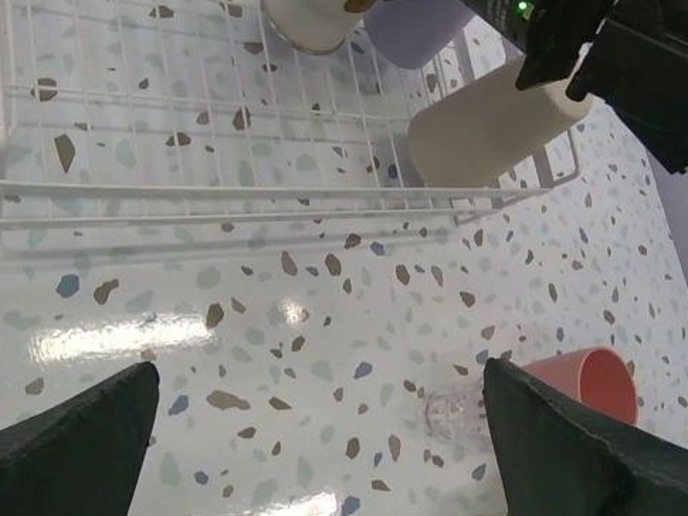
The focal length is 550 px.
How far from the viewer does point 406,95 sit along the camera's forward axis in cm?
55.6

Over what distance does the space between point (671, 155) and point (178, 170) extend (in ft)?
1.032

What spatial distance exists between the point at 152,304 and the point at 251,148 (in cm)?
15.0

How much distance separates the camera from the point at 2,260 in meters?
0.334

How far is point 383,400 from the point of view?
0.447m

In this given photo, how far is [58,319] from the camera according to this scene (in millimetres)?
341

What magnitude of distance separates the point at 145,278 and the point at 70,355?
0.068 meters

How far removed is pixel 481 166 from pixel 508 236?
6.44 inches

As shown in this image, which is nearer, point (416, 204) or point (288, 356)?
point (288, 356)

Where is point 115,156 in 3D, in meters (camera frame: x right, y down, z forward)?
(-0.158, -0.070, 0.387)

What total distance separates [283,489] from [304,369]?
87 millimetres

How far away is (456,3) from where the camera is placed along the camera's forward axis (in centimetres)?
43.1

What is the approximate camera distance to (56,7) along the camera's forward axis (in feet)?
1.290

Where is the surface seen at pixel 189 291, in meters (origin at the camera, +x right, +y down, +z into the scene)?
(-0.108, 0.023, 0.388)

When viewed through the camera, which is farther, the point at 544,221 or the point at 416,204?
the point at 544,221

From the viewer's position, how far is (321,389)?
0.420 metres

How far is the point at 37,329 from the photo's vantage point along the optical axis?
333 millimetres

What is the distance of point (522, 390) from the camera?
0.116m

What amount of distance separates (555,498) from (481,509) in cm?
41.7

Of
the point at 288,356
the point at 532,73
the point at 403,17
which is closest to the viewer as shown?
the point at 532,73

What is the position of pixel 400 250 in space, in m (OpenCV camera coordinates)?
(0.051, -0.007, 0.498)

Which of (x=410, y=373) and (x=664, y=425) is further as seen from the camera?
(x=664, y=425)

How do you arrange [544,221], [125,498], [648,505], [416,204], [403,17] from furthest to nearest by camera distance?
[544,221], [416,204], [403,17], [125,498], [648,505]
